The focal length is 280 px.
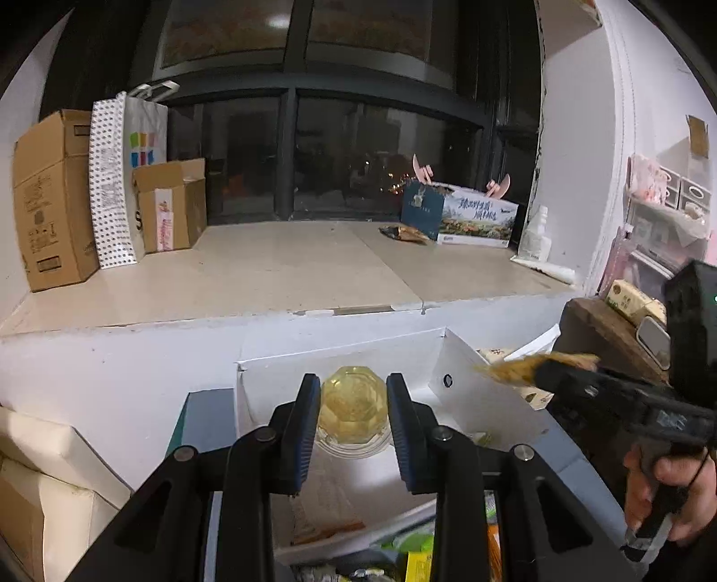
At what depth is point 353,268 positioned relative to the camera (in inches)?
20.15

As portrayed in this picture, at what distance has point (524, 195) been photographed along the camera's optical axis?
74.6 centimetres

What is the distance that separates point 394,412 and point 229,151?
866mm

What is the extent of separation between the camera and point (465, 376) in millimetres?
351

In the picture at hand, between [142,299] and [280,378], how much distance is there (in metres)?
0.280

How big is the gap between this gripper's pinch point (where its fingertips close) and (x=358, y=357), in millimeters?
211

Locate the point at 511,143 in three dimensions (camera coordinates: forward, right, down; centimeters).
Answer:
(76.2, 58.6, -61.9)

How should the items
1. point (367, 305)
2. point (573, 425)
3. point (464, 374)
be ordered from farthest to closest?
point (573, 425)
point (367, 305)
point (464, 374)

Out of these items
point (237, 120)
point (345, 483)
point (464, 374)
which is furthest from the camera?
point (237, 120)

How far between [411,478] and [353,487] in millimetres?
263

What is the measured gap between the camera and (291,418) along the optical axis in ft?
0.295

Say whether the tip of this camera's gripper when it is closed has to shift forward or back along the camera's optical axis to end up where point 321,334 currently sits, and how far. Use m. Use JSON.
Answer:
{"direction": "forward", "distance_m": 0.258}

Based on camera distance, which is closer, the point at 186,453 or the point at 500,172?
the point at 186,453

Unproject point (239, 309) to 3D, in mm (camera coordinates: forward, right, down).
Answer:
(356, -157, -1)

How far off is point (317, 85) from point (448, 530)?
2.984ft

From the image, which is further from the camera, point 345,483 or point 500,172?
point 500,172

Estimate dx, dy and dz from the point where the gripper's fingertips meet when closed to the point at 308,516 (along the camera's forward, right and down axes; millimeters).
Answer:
(73, -43, 159)

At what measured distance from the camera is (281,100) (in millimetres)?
620

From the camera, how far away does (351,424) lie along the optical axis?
11.9cm

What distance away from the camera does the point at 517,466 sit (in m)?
0.060

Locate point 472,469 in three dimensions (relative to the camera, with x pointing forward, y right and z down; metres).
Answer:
(0.062, 0.033, 0.044)

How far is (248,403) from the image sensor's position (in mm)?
309

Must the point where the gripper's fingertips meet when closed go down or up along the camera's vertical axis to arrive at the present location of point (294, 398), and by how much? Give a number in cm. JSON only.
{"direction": "down", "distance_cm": 7.8}

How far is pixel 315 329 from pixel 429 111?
2.776ft

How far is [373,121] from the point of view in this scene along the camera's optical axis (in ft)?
2.409

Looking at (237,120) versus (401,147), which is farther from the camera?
(401,147)
